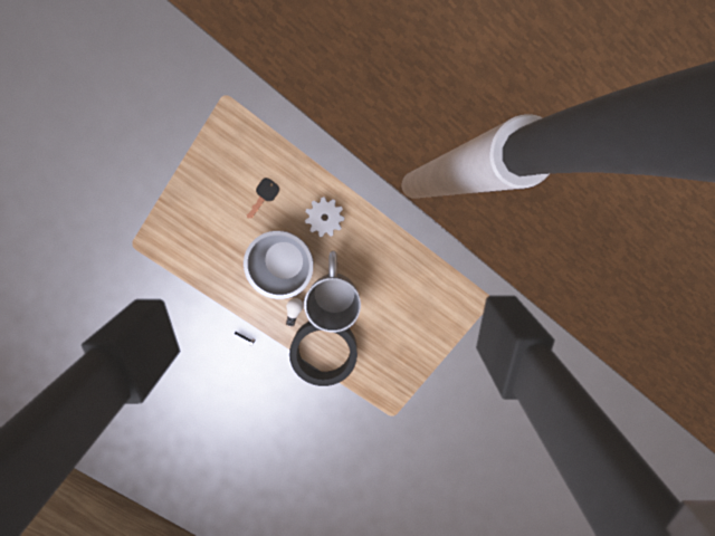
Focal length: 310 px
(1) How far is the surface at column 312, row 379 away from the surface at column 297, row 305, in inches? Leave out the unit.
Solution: 4
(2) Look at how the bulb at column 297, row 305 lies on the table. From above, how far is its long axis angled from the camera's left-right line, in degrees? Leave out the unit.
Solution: 74
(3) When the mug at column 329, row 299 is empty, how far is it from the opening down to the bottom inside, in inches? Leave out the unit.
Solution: 2
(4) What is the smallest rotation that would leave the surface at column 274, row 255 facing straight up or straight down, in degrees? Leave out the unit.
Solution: 1
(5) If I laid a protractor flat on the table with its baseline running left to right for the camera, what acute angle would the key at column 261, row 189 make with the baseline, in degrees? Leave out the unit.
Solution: 52
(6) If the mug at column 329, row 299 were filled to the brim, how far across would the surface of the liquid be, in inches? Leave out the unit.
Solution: 3
